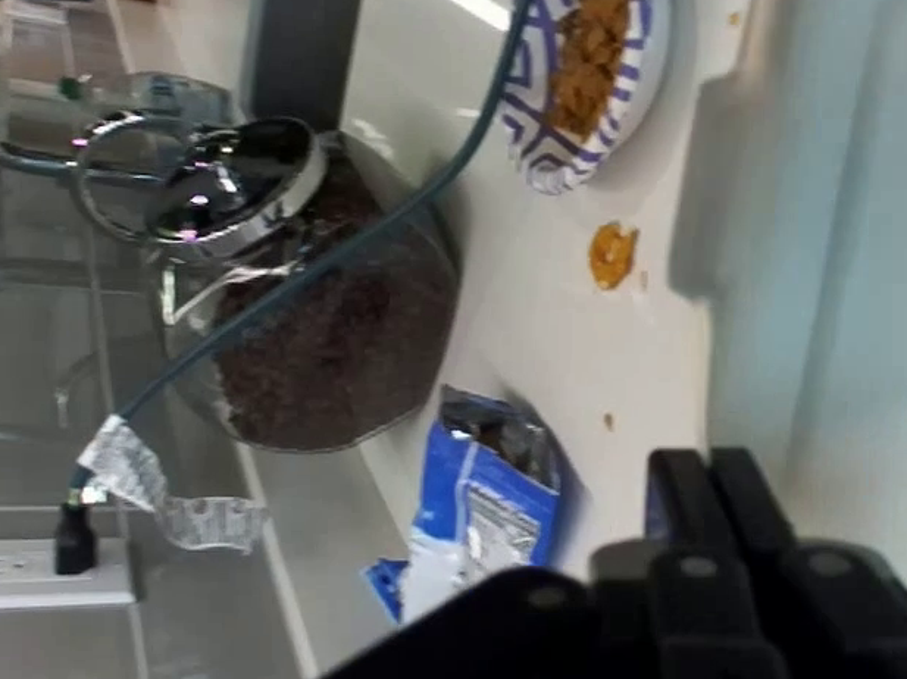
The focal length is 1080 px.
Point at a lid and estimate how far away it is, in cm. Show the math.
Position in the image: (247, 180)
Opposite edges: (160, 241), (309, 128)
Span in the image = √((309 − 160)² + (241 − 128)²) = 187 px
Physical span ≈ 12.5 cm
Distance from the camera = focal length × physical span ÷ span in the image = 1080 × 12.5 ÷ 187 = 72.2 cm
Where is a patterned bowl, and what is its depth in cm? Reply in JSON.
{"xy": [554, 157], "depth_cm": 58.1}
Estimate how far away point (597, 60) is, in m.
0.556
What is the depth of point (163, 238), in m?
0.720
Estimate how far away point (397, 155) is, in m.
0.896
